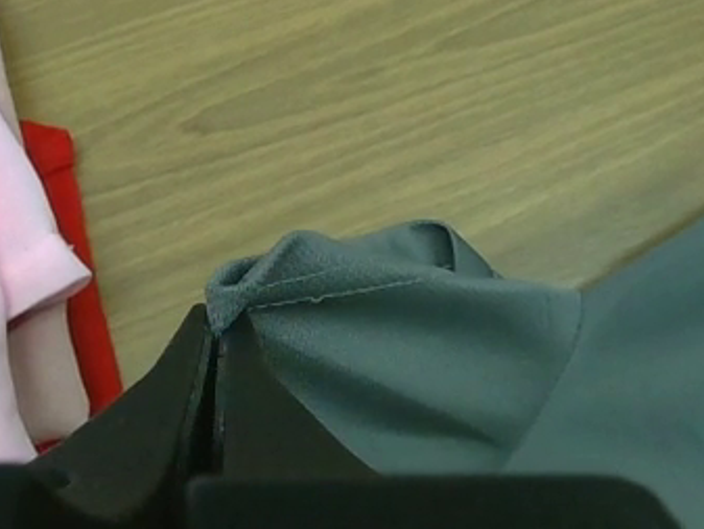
Depth check: is point x=648, y=47 in front of point x=573, y=381 from the camera's point of view? Answer yes or no.
no
What's the depth to point x=178, y=352?
11.9 cm
What's the straight distance from point x=44, y=76 over to point x=214, y=126?
7.6 cm
distance from point x=431, y=139 to point x=178, y=352?
23.9 cm
depth from camera for point x=431, y=139
34.2 cm
Does point x=103, y=53 lie beyond 80 cm of the camera? Answer yes or no.
no
